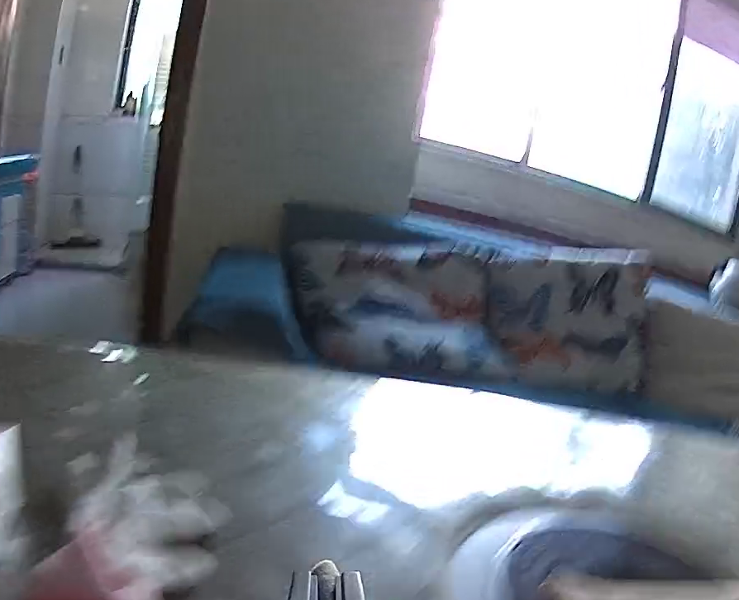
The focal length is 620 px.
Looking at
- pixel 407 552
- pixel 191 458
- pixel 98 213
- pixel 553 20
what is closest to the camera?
pixel 407 552

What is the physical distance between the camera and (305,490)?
40.8cm

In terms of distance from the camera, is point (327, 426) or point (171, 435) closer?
point (171, 435)

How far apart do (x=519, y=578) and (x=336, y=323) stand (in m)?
1.336

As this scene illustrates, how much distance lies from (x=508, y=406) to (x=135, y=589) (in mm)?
488

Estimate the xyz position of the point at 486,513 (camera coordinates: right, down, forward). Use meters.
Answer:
(0.088, 0.155, 0.428)

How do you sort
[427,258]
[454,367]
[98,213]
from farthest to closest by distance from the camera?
[98,213]
[427,258]
[454,367]

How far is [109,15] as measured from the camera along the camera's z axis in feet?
12.183

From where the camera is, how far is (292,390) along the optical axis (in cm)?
57.1

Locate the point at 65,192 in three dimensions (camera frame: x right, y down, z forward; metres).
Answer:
(-2.097, -0.847, 3.933)

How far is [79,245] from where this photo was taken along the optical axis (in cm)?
394.7

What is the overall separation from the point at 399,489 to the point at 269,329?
866mm

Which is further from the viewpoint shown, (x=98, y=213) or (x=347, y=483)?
(x=98, y=213)

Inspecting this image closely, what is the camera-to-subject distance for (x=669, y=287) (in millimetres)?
2453

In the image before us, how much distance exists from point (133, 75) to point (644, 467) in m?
4.125

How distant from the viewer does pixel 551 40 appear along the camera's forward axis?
275.4cm

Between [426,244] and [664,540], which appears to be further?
[426,244]

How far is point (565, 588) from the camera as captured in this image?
34.0cm

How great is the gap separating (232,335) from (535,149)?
2.120 meters

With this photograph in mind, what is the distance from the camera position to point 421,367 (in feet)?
5.445

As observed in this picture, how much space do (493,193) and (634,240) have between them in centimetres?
79.3

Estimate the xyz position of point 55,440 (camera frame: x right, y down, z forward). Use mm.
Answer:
(-229, 95, 397)

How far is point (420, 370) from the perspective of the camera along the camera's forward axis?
1658 mm
